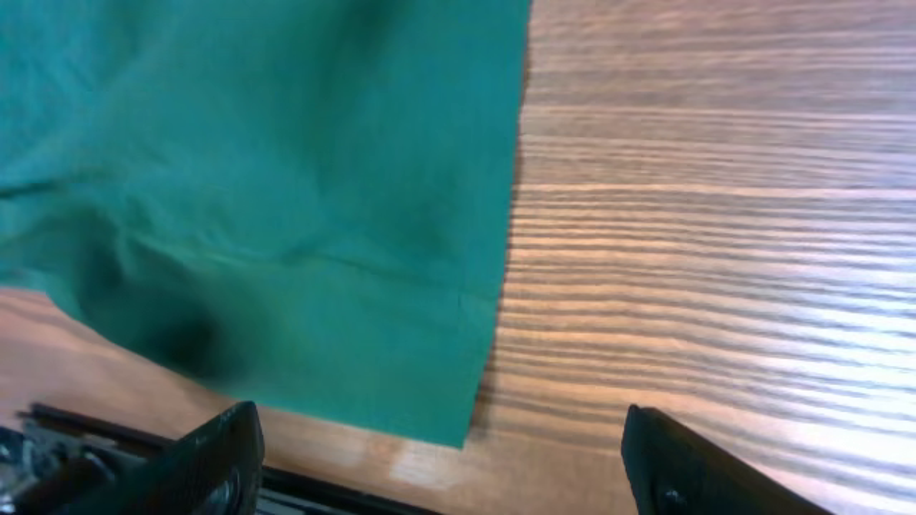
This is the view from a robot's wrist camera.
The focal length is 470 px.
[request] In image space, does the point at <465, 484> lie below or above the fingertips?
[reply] below
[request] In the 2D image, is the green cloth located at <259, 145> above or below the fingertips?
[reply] above
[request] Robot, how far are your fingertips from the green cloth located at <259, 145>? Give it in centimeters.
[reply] around 22 cm
